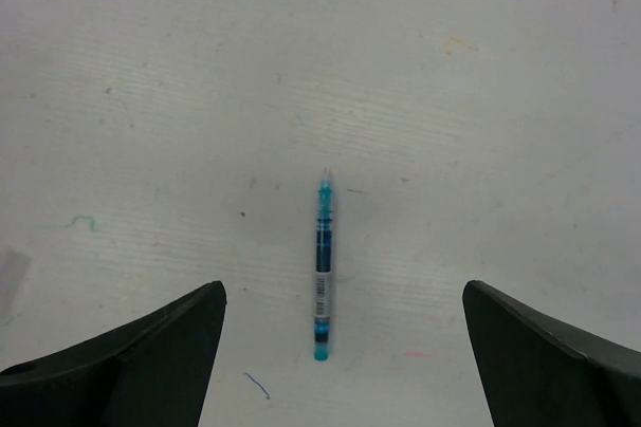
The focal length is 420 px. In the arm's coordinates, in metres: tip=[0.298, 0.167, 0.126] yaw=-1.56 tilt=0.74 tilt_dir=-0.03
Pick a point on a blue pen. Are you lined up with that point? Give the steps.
Blue pen: pixel (323, 256)
Spot straight below the gripper: (338, 224)
Error right in the image ~ -0.010 m
Error up in the image ~ -0.019 m
Image right, in the arm's axes = (cos(yaw), sin(yaw)) = (cos(-1.56), sin(-1.56)) = (0.011, -1.000)
Image up, in the arm's axes = (-sin(yaw), cos(yaw)) = (1.000, 0.011)
Move = error right * image right + error up * image up = -0.010 * (0.011, -1.000) + (-0.019) * (1.000, 0.011) = (-0.019, 0.010) m
New position = tip + move = (0.298, 0.167) + (-0.019, 0.010) = (0.279, 0.177) m
Length of the move = sqrt((-0.019)**2 + 0.010**2) = 0.021 m
Lined up (within 0.02 m)? 0.021 >= 0.02, so no
